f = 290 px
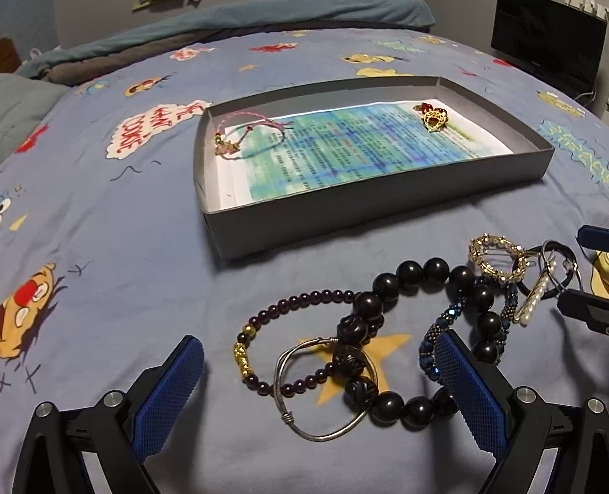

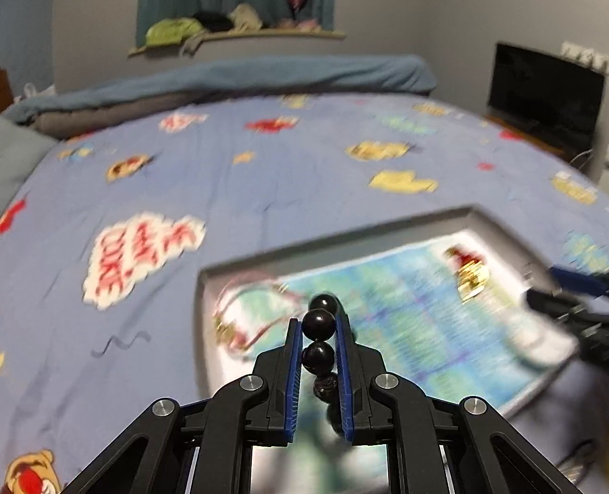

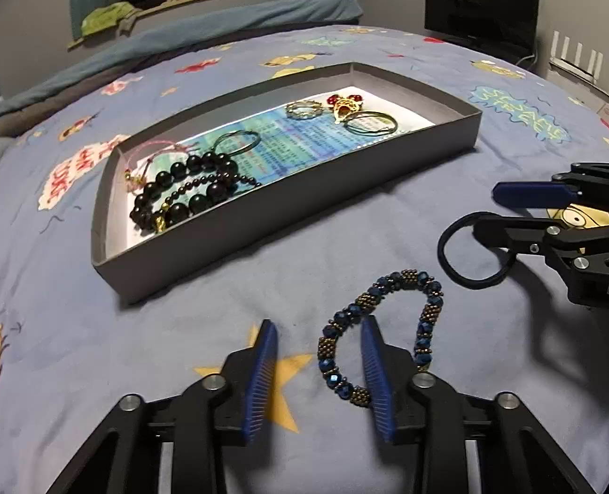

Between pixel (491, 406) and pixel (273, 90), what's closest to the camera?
Pixel (491, 406)

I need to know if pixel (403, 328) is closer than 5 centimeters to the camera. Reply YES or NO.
NO

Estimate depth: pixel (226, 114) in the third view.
28.0 centimeters

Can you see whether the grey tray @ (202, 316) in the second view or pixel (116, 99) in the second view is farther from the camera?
Pixel (116, 99) in the second view

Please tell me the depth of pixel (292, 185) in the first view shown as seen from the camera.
20.8 centimeters

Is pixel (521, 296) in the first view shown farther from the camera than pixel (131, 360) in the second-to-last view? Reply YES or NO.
NO

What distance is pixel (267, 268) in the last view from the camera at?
14.7 centimeters

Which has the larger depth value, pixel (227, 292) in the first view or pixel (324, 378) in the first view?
Pixel (227, 292) in the first view

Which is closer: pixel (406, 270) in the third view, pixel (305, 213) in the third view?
Pixel (406, 270) in the third view

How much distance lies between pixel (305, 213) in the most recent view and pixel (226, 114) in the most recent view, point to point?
18.8 centimeters

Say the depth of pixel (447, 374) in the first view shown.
9.0 centimeters

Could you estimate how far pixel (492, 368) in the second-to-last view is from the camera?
16.9 centimeters

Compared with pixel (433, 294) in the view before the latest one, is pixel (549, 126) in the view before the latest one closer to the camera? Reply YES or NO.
NO

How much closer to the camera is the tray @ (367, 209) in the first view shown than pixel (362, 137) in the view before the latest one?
40.0 centimeters

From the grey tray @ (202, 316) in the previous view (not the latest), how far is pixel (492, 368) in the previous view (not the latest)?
22.2 centimeters

